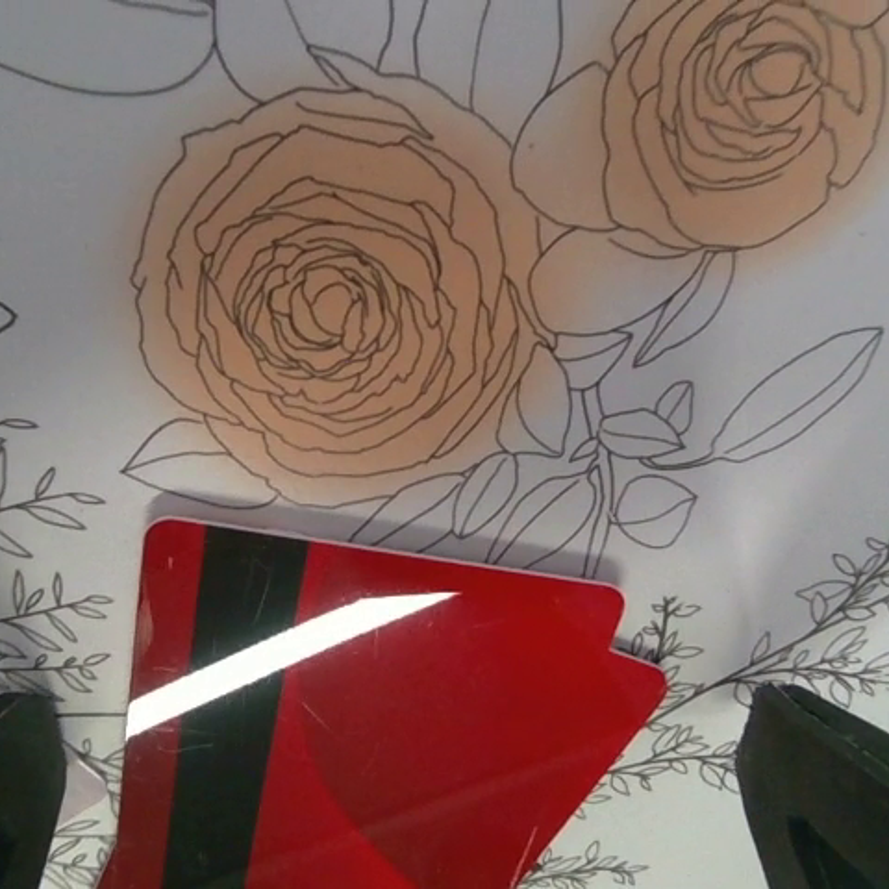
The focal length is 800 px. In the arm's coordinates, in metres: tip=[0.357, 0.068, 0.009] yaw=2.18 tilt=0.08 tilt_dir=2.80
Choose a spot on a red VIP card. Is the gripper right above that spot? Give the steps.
Red VIP card: pixel (391, 708)
Spot straight below the gripper: (406, 715)
Error right in the picture ≈ -0.003 m
Error up in the picture ≈ 0.001 m
Picture right, in the arm's axes = (cos(yaw), sin(yaw)) = (cos(2.18), sin(2.18)) = (-0.572, 0.820)
Picture up, in the arm's axes = (-sin(yaw), cos(yaw)) = (-0.820, -0.572)
Move = error right × picture right + error up × picture up = -0.003 × (-0.572, 0.820) + 0.001 × (-0.820, -0.572) = (0.001, -0.003) m
Target = tip + move = (0.357, 0.068) + (0.001, -0.003) = (0.358, 0.065) m
Distance to move = √(0.001² + (-0.003)²) = 0.003 m
Lined up (within 0.02 m)? 0.003 < 0.02, so yes
